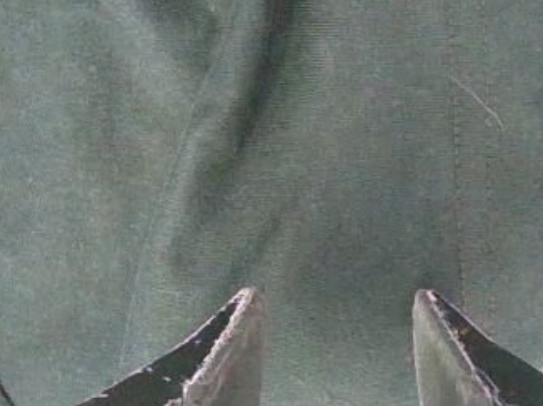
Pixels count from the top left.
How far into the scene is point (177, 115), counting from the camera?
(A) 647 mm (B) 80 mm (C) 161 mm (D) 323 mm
C
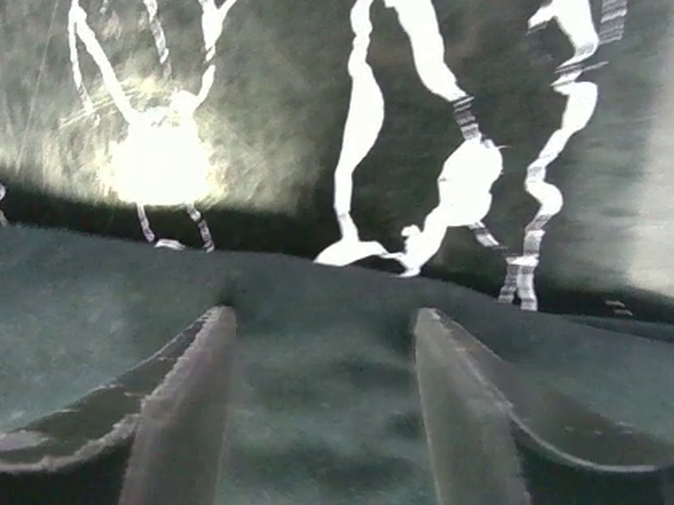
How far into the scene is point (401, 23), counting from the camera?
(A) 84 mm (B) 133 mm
B
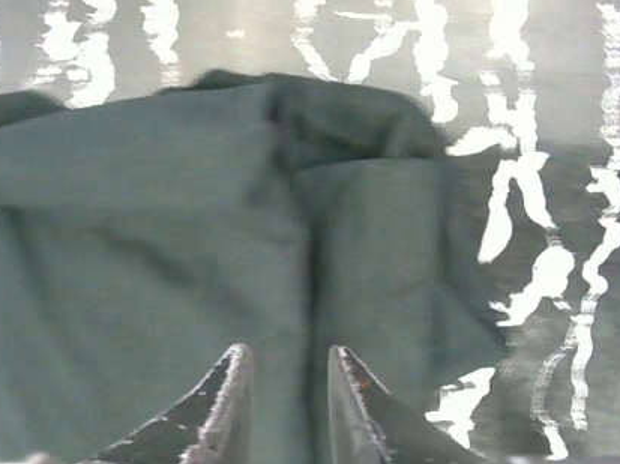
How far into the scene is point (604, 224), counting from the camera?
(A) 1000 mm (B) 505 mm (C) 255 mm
C
